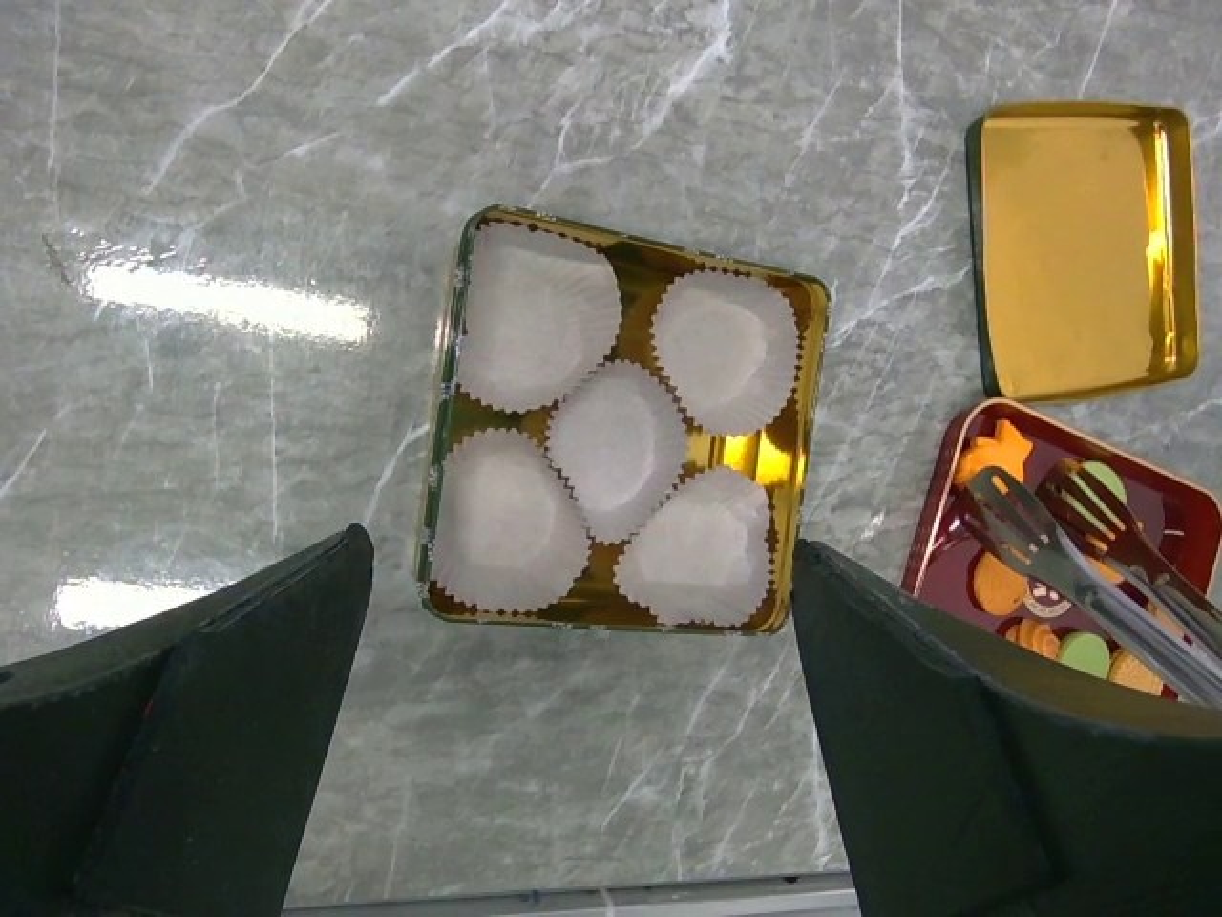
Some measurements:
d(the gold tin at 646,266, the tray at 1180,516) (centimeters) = 42
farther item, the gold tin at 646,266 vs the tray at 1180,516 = tray
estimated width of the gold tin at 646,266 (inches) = 7
